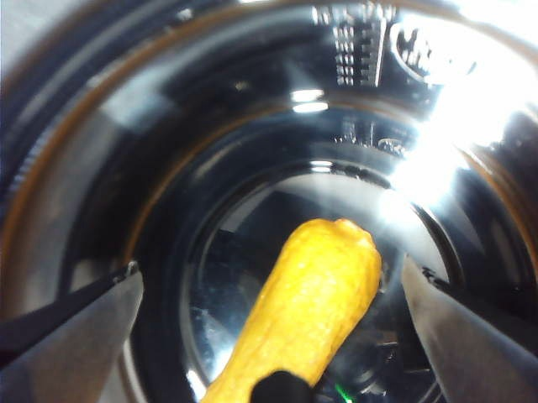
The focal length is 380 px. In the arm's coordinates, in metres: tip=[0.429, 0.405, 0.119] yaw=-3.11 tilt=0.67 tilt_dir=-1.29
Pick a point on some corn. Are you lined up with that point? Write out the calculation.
Corn: at (308, 307)
Where the gripper would land if it went straight down: (282, 276)
Error right in the picture ≈ 0.011 m
Error up in the picture ≈ -0.011 m
Picture right, in the arm's axes = (cos(yaw), sin(yaw)) = (cos(-3.11), sin(-3.11)) = (-1.000, -0.032)
Picture up, in the arm's axes = (-sin(yaw), cos(yaw)) = (0.032, -1.000)
Move = error right × picture right + error up × picture up = 0.011 × (-1.000, -0.032) + (-0.011) × (0.032, -1.000) = (-0.011, 0.011) m
Goal = tip + move = (0.429, 0.405) + (-0.011, 0.011) = (0.418, 0.416) m
Distance to move = √((-0.011)² + 0.011²) = 0.016 m
Lined up (within 0.02 m)? 0.016 < 0.02, so yes
